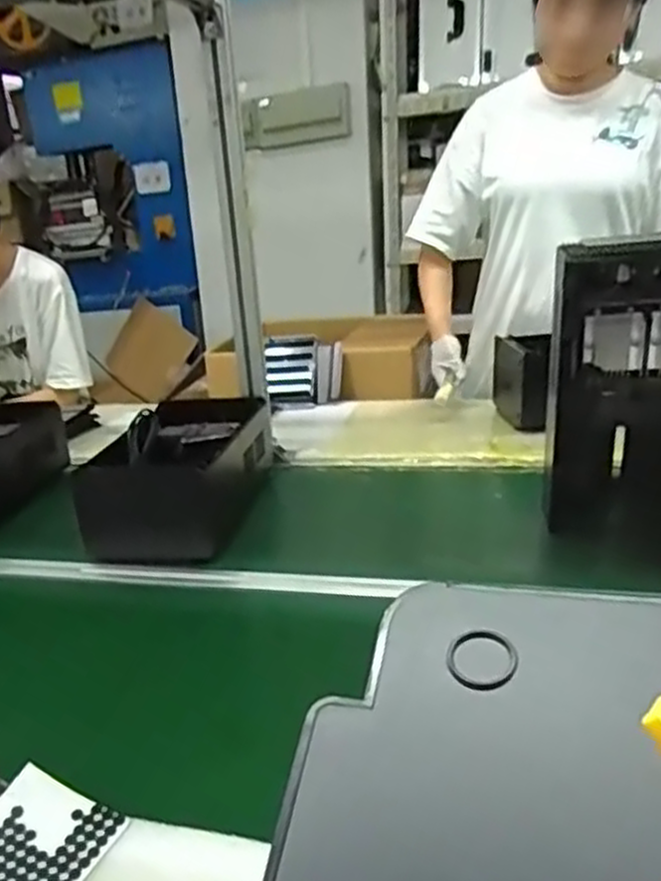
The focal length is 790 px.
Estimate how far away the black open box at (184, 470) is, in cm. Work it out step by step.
Edges: (71, 478), (266, 478)
Physical size ≈ 29.5 cm
Size in the image = 266 - 71 = 195 px
Depth = focal length * physical size / size in the image = 790 * 29.5 / 195 = 119.5 cm
